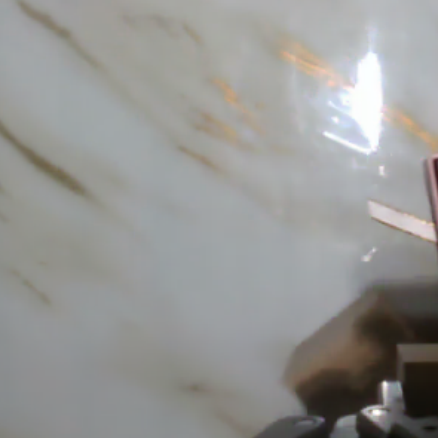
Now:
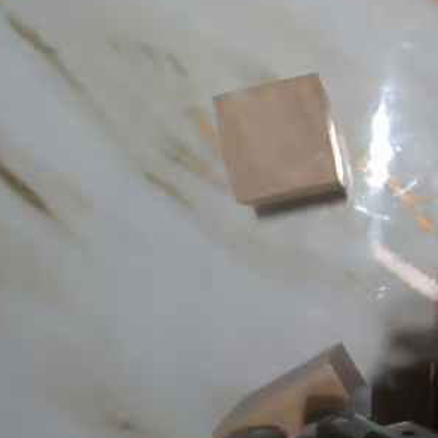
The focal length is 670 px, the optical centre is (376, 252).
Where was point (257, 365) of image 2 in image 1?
[306, 317]
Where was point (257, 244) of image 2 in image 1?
[292, 201]
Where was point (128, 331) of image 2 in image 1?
[179, 298]
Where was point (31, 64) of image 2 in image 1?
[47, 48]
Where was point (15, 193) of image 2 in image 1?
[50, 178]
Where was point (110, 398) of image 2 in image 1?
[170, 362]
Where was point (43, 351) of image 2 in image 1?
[100, 325]
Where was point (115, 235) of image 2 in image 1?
[153, 208]
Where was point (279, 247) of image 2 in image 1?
[313, 202]
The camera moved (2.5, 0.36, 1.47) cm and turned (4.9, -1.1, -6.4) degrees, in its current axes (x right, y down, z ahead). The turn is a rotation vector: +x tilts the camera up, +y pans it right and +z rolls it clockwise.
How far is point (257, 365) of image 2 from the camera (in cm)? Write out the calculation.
Same point in image 1: (306, 317)
Lens distortion: small
Without the rotation = (306, 317) rotated by (-4.9, 1.1, 6.4) degrees = (308, 368)
Parallax in x = 308 - 257 = 51 px
Pixels from centre = 308 - 376 = -68 px
Depth = (focal length · move right - pixels from centre · move ahead) / parallax = (670 · 2.5 - (-68) · 1.47) / 51 = (1675 - (-99.96)) / 51 = 1774.96 / 51 = 34.8 cm
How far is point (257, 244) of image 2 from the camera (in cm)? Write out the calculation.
Same point in image 1: (292, 201)
Lens distortion: small
Without the rotation = (292, 201) rotated by (-4.9, 1.1, 6.4) degrees = (308, 250)
Parallax in x = 308 - 257 = 51 px
Pixels from centre = 308 - 376 = -68 px
Depth = (focal length · move right - pixels from centre · move ahead) / parallax = (670 · 2.5 - (-68) · 1.47) / 51 = (1675 - (-99.96)) / 51 = 1774.96 / 51 = 34.8 cm
